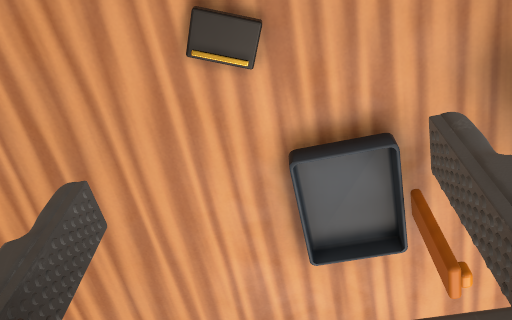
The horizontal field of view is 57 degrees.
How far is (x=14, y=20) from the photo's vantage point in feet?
1.068

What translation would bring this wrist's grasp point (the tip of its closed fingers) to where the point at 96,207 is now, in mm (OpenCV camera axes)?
(-54, 11, 6)

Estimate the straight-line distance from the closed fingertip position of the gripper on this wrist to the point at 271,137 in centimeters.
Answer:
21.3

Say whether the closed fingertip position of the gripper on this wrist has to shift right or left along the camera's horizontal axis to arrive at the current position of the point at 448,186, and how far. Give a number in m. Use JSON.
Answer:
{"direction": "right", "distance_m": 0.055}

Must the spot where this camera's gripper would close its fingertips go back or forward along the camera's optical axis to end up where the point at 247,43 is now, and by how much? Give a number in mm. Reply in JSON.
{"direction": "forward", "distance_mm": 165}

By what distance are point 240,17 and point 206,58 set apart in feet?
0.120

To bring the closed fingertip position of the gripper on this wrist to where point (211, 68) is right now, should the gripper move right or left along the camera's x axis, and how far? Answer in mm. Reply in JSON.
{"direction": "left", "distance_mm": 32}

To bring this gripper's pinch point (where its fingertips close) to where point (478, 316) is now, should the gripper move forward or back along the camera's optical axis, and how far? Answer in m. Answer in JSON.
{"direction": "back", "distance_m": 0.092}

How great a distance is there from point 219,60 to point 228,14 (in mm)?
31

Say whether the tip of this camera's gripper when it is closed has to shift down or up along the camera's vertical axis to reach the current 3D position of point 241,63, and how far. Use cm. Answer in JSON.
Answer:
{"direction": "up", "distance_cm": 7.1}

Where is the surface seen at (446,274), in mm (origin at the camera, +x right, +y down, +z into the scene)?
(116, 70, 287)

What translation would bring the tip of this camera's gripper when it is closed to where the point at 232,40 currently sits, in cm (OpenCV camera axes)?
(-1.6, -8.6, 16.4)

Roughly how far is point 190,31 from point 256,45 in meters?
0.045

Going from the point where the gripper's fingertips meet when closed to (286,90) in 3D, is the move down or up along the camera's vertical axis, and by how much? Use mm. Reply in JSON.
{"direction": "up", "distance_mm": 56}

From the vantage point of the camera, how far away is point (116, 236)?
41.7cm

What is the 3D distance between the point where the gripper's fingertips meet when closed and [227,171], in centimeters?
22.8

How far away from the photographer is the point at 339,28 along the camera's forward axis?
1.061 feet

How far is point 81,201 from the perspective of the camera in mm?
151

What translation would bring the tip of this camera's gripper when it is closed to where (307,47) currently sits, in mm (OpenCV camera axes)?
(36, -84, 176)

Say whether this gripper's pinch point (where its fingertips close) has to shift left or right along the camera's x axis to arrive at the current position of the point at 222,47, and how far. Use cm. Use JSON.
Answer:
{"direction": "left", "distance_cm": 2.3}
